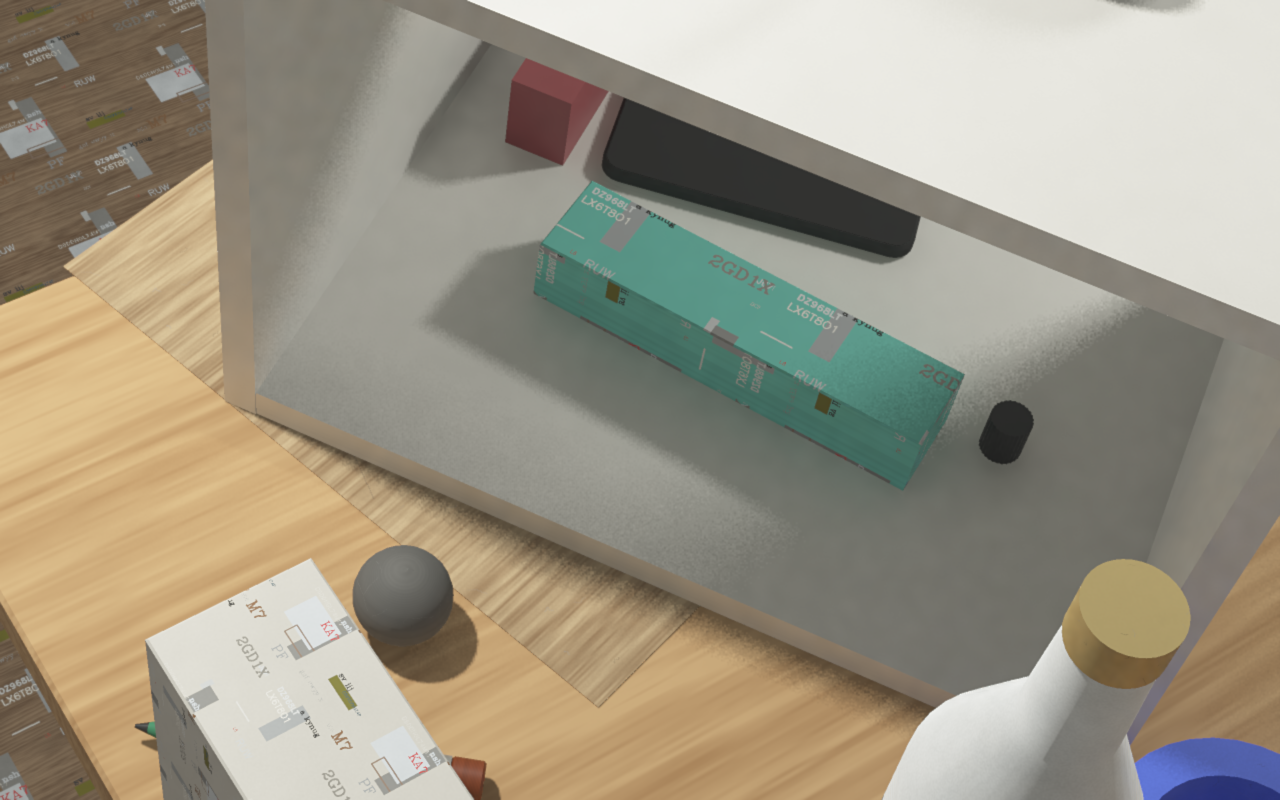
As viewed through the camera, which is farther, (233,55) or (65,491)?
(65,491)

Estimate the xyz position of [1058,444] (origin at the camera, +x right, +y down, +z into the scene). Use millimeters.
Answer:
(181, 19, 986)

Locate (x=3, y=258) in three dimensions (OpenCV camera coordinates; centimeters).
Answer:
(-59.2, -13.2, 212.3)

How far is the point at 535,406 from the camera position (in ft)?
3.17

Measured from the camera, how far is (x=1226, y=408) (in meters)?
0.90

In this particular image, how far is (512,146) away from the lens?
104.7 cm

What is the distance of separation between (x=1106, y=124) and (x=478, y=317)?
1.136ft

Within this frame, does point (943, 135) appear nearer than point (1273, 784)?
Yes

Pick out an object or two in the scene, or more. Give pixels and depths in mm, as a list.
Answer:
- box (746, 334): 955 mm

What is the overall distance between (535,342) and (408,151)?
111mm

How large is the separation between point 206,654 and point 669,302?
0.33m

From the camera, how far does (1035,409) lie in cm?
99.6

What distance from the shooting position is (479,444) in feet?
3.12

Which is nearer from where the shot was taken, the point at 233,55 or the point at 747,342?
the point at 233,55

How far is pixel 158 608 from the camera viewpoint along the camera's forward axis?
0.91 meters

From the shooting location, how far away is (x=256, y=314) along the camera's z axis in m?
0.91

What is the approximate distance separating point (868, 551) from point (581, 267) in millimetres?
170

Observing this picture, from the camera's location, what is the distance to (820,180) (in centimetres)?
104.7
